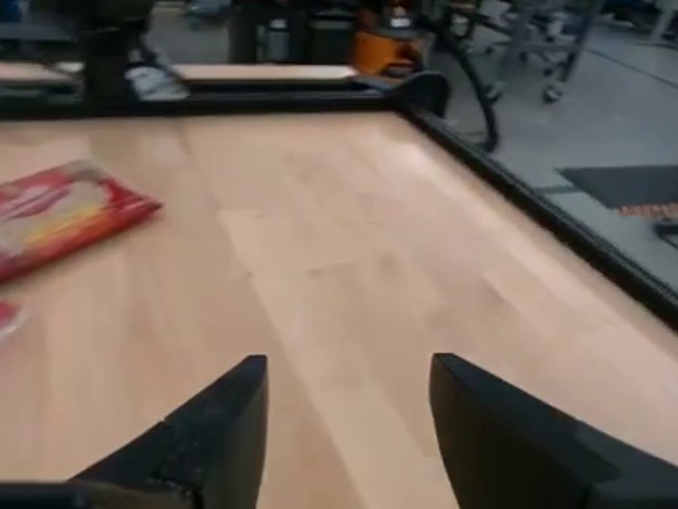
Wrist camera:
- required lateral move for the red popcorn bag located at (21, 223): left
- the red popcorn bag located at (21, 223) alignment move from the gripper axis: left: 20.6 cm; down: 3.5 cm
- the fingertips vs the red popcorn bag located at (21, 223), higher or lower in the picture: lower
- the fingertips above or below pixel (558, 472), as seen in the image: above
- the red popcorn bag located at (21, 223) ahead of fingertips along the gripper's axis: 26.9 cm
